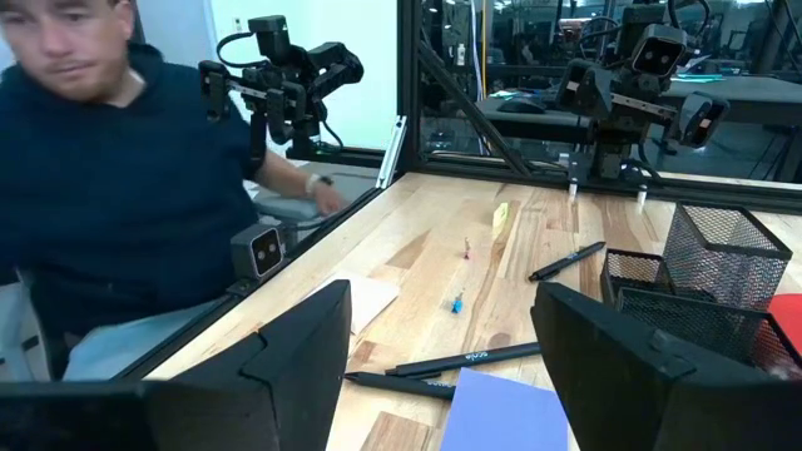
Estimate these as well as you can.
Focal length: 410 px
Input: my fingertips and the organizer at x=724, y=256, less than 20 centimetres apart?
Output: no
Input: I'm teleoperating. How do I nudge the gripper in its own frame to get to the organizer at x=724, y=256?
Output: 24.0 centimetres right, then 7.9 centimetres down, then 19.7 centimetres forward
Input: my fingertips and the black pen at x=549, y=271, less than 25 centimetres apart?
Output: no
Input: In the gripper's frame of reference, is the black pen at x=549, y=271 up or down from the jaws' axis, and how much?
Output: 14.8 centimetres down
